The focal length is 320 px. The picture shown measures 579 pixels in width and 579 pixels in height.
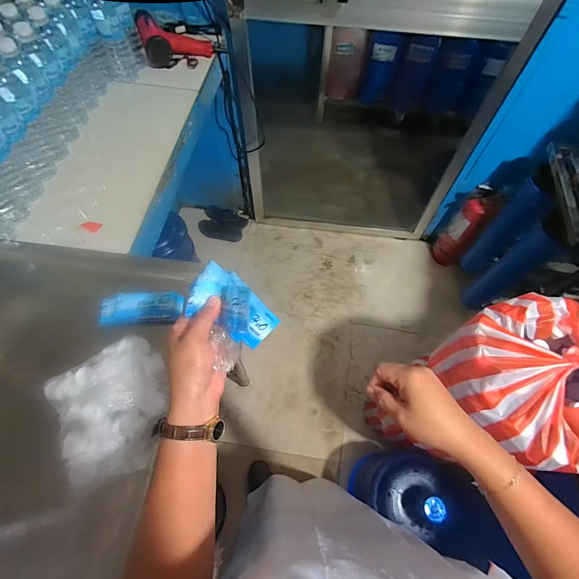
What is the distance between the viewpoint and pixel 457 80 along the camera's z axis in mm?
1900

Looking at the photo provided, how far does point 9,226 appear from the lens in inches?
26.99

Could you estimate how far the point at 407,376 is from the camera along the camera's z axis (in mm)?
352

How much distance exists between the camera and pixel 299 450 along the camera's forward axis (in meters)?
1.245

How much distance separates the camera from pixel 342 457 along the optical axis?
1.258m

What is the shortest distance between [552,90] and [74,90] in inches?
54.78

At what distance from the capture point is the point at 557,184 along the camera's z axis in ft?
3.173

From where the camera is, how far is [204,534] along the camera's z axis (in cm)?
30.4

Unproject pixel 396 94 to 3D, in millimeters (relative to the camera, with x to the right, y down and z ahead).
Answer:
(671, -1208, 2046)

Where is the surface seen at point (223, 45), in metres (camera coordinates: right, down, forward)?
(-0.207, -0.764, 1.048)

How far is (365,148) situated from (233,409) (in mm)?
1996

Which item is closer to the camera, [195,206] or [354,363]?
[354,363]

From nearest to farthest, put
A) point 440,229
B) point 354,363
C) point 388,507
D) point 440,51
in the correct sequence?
point 388,507
point 354,363
point 440,229
point 440,51

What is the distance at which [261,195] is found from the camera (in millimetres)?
1590

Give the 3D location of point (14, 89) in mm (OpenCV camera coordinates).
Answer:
(-554, -402, 676)

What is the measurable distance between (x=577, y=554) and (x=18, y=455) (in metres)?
0.727

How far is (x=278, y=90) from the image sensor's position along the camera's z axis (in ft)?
5.913

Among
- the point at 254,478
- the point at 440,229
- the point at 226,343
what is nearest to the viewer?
the point at 226,343

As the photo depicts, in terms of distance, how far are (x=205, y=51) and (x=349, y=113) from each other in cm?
143.9

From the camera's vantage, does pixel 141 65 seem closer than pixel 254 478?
Yes

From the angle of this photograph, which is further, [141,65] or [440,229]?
[440,229]

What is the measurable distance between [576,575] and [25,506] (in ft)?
2.213

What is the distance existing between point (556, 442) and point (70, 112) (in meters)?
1.249
